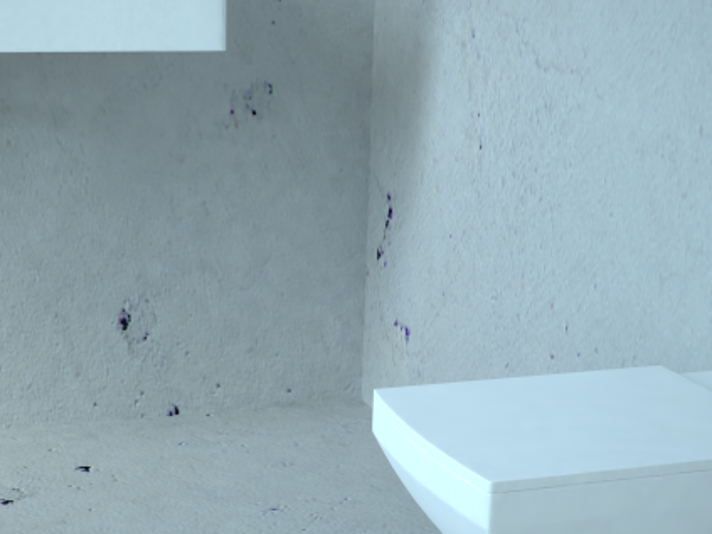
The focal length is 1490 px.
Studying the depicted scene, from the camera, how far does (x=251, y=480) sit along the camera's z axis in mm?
2401

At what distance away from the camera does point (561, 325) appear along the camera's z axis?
6.85 feet

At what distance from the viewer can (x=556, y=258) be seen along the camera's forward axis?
6.87 ft

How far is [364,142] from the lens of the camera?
2.73m

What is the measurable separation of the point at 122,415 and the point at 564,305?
96 centimetres

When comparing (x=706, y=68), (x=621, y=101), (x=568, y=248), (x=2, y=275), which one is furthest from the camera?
(x=2, y=275)

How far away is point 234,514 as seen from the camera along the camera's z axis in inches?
89.0

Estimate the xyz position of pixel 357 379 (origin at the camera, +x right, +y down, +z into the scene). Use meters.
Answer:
(0.00, 0.21, 2.83)

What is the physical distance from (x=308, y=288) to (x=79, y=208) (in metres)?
0.45

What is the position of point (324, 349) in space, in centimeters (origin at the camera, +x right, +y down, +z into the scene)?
(-6, 16, 279)

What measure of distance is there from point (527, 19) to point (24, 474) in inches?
42.1

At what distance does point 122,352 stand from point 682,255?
3.89 ft

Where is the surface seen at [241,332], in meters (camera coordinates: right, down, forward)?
(-0.21, 0.12, 2.73)

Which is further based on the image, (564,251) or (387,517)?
(387,517)

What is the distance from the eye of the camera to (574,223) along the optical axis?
204 cm

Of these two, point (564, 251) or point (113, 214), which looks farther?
point (113, 214)

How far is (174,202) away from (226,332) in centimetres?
26

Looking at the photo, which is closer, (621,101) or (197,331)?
(621,101)

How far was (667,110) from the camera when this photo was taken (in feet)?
5.96

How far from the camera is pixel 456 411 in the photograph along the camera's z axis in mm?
1504

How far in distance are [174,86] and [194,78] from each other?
4cm

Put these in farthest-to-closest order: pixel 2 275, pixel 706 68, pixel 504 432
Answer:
pixel 2 275, pixel 706 68, pixel 504 432

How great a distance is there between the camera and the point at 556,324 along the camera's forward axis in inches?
82.7
